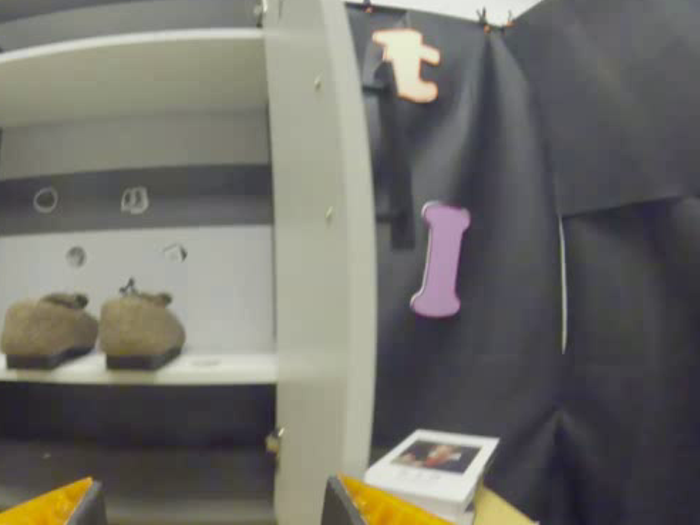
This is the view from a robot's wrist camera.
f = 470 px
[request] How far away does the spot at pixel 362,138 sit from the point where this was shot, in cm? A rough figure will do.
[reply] 24
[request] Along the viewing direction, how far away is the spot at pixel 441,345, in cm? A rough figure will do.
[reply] 107
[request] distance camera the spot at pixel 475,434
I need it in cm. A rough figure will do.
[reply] 108
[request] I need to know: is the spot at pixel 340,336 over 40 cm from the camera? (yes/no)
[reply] No.
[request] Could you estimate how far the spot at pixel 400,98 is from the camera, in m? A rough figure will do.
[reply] 1.11
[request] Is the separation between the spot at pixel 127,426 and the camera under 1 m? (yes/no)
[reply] Yes.
